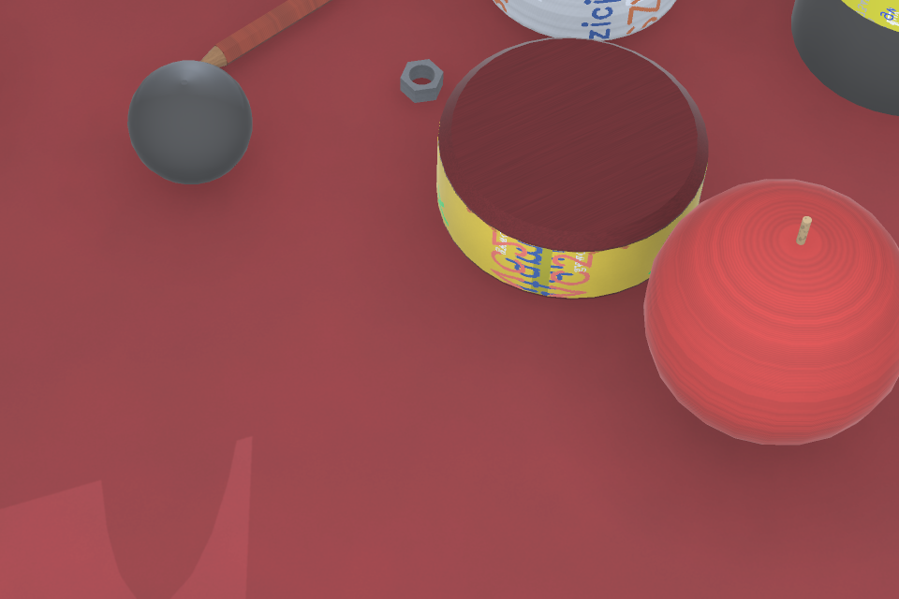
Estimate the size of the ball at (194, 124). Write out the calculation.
Actual size ~ 3.9 cm
Edge pixels: (139, 88), (241, 156)
Apparent size = sqrt((241 - 139)**2 + (156 - 88)**2) = 123 px
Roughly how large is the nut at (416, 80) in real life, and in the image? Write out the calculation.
Actual size ~ 1.4 cm
Edge pixels: (401, 80), (442, 80)
Apparent size = 442 - 401 = 41 px
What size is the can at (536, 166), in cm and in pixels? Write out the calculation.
Actual size ~ 8.3 cm
Edge pixels: (438, 164), (705, 172)
Apparent size = sqrt((705 - 438)**2 + (172 - 164)**2) = 267 px
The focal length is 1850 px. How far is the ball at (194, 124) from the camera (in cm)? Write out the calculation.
Distance from the camera = focal length * actual size / apparent size = 1850 * 3.9 / 123 = 58.7 cm
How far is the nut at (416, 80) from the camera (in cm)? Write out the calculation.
Distance from the camera = focal length * actual size / apparent size = 1850 * 1.4 / 41 = 63.2 cm
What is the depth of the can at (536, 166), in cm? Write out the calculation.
Distance from the camera = focal length * actual size / apparent size = 1850 * 8.3 / 267 = 57.5 cm
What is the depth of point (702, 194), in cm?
60.9
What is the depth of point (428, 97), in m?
0.626
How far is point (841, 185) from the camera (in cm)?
61.2
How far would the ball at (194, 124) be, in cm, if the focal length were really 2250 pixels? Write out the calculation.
Distance from the camera = focal length * actual size / apparent size = 2250 * 3.9 / 123 = 71.3 cm
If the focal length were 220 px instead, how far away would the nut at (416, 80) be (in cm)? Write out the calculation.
Distance from the camera = focal length * actual size / apparent size = 220 * 1.4 / 41 = 7.5 cm
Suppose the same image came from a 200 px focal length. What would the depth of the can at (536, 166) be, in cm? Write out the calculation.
Distance from the camera = focal length * actual size / apparent size = 200 * 8.3 / 267 = 6.2 cm
